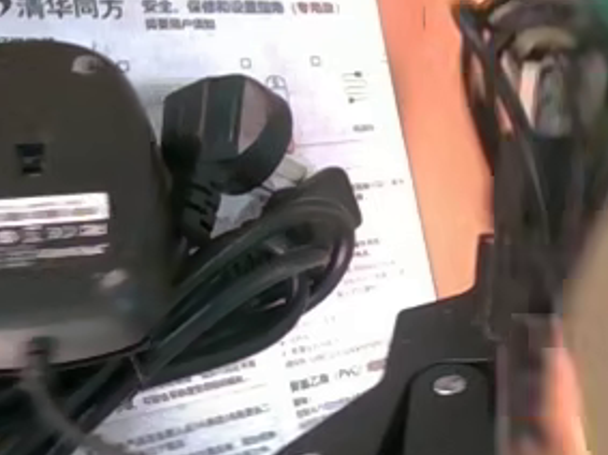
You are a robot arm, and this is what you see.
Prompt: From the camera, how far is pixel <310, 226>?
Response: Around 28.5 centimeters.

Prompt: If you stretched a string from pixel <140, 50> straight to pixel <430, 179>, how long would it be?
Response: Around 10.6 centimeters.

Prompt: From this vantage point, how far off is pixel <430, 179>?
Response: Around 34.0 centimeters.

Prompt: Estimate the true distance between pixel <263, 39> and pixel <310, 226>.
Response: Around 7.8 centimeters.

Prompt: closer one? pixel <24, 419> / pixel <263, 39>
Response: Pixel <24, 419>.

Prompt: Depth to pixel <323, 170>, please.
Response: Around 31.6 centimeters.

